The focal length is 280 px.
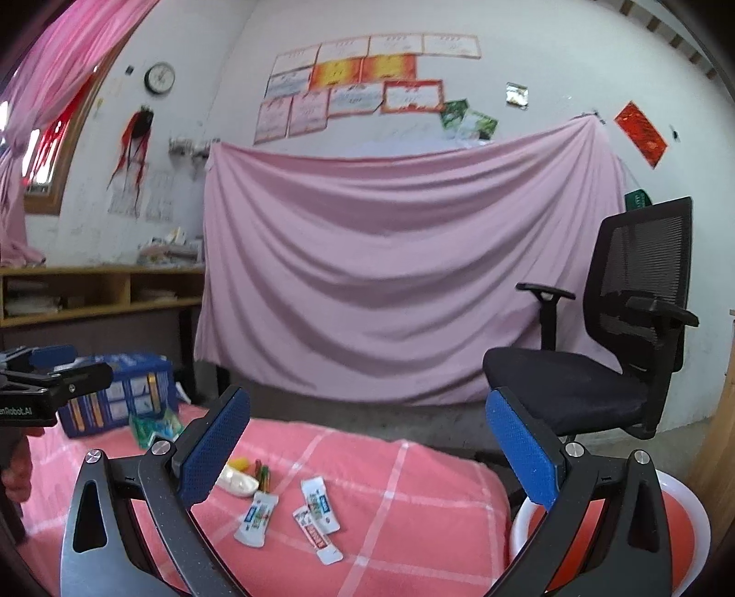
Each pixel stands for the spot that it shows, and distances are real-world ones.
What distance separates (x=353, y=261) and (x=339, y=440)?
2.576 feet

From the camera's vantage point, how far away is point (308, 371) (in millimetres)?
1093

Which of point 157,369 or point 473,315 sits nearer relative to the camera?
point 157,369

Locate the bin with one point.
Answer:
(680,510)

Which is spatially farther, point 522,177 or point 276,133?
point 276,133

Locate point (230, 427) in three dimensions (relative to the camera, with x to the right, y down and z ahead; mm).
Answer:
(-47, 43, 85)

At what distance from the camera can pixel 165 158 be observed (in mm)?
1063

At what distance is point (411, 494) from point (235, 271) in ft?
3.739

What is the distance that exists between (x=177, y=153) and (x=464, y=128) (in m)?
1.456

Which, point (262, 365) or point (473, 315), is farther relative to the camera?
point (262, 365)

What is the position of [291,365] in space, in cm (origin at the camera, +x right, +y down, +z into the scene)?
(-29.8, 23.7, 110.4)

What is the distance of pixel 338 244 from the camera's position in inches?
41.67

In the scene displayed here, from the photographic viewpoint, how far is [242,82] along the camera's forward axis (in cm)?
120.7

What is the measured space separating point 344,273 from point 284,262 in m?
0.264

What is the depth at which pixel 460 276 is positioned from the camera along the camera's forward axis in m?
0.961

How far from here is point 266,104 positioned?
117.2 cm

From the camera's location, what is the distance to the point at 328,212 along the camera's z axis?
3.515ft

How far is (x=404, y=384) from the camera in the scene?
3.317 feet
